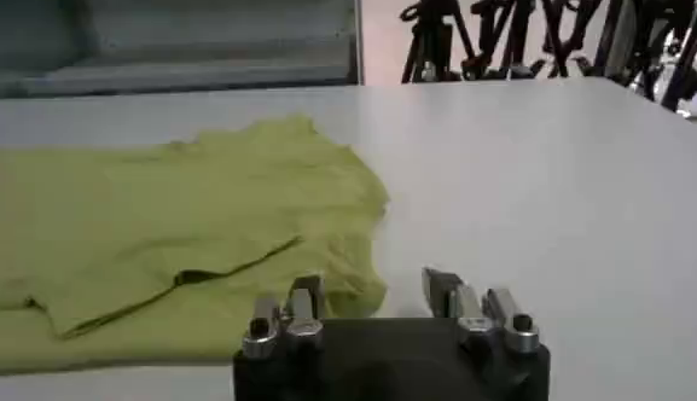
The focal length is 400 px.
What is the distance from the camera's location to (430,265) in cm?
27.6

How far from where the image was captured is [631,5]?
110.1cm

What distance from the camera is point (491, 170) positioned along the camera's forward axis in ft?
1.275

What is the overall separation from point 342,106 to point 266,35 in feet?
3.118

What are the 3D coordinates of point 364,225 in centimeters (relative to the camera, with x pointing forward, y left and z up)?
(31.5, -1.3, -1.9)

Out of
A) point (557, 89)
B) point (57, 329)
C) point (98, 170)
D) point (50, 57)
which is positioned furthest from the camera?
point (50, 57)

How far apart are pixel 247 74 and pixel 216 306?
37.61 inches

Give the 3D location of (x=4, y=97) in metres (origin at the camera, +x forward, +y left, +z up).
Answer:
(1.091, 0.905, 0.272)

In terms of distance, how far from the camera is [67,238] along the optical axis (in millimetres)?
326

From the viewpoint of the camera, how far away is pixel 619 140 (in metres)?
0.430

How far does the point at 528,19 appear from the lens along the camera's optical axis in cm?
114.9

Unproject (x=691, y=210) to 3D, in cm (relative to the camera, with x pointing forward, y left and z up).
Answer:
(30.9, -28.0, -0.8)

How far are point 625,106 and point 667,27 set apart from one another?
3.017 ft

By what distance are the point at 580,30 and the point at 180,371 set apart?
1.465 metres

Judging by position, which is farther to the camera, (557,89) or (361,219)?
(557,89)

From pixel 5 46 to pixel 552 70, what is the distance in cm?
160.8

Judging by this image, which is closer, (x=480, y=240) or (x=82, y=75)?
(x=480, y=240)

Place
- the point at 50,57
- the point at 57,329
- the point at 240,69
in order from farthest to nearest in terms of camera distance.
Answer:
the point at 50,57
the point at 240,69
the point at 57,329

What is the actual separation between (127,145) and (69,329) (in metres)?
0.324

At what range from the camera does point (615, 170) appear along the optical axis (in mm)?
372

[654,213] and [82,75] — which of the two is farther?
[82,75]

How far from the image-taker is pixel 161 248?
0.293 metres

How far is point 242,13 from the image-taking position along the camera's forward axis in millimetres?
1353
